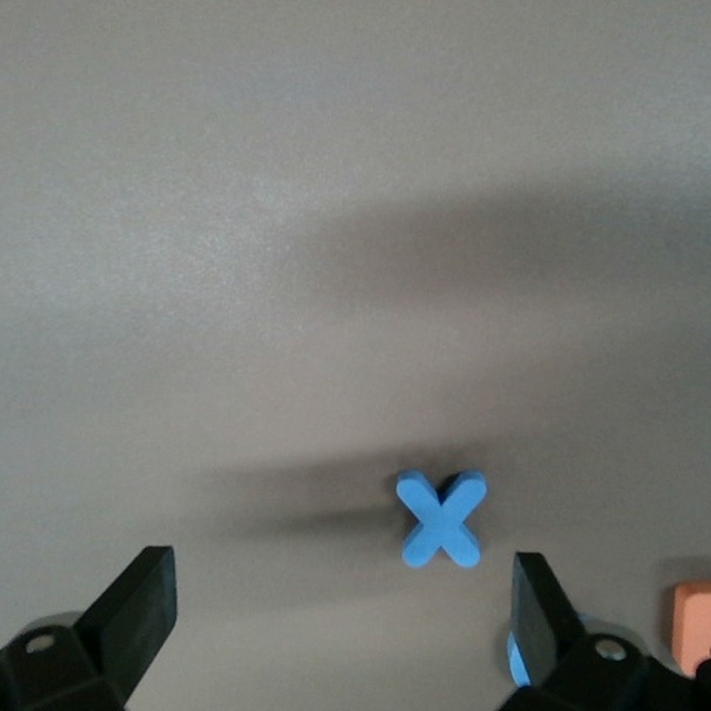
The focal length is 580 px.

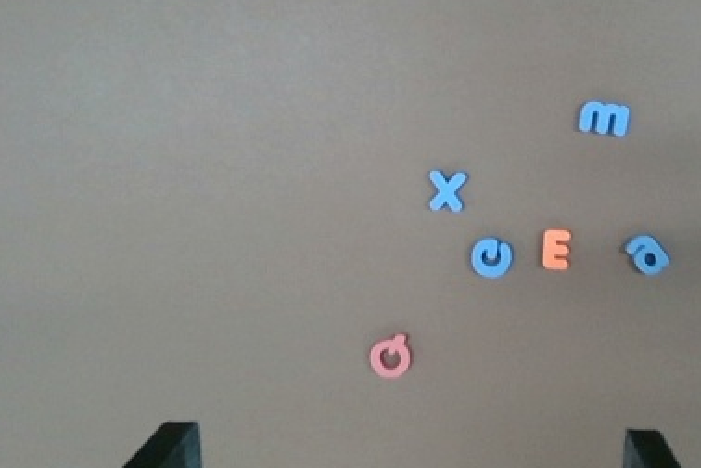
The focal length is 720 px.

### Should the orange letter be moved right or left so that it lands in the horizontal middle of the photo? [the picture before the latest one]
left

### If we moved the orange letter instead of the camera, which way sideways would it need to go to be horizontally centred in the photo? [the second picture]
left

